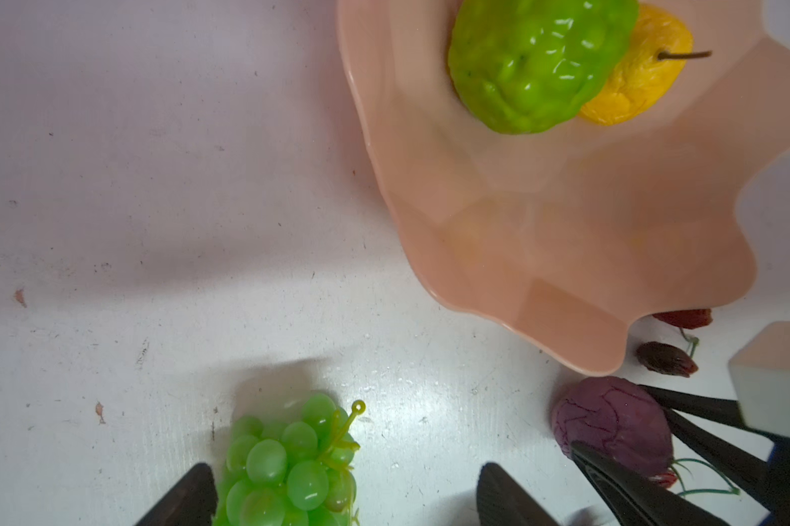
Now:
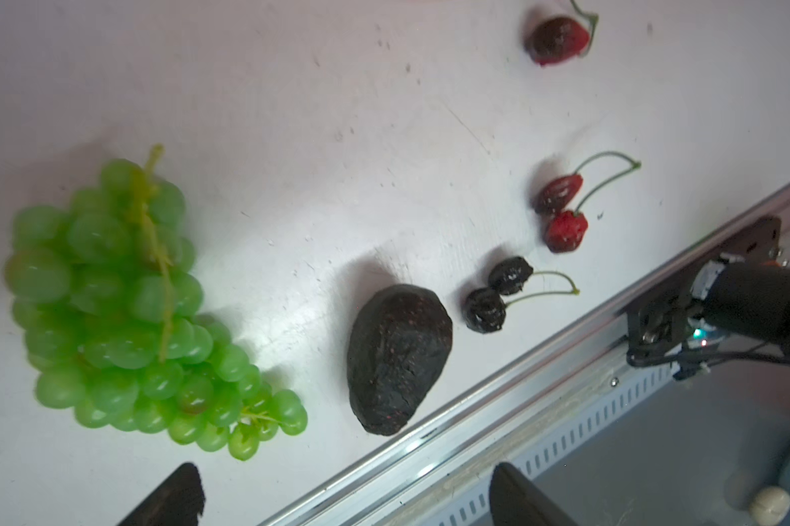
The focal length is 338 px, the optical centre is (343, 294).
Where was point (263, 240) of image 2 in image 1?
[392, 461]
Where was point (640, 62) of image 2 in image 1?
[731, 378]
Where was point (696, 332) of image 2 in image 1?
out of view
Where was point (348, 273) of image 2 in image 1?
[451, 505]
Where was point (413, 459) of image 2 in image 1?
out of view
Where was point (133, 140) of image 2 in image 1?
[325, 366]
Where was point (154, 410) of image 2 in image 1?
out of view
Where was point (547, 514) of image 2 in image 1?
on the gripper
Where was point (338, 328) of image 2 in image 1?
out of view
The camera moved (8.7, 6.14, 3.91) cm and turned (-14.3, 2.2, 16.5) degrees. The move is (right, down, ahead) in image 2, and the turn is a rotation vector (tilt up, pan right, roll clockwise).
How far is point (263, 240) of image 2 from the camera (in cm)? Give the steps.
In image 1: (392, 461)
Lens distortion: small, but non-square pixels can throw off triangulation
Depth by eye ≈ 19.3 cm
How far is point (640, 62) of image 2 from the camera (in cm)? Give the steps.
In image 1: (731, 378)
Lens distortion: small, but non-square pixels can throw off triangulation
Depth by eye ≈ 24.5 cm
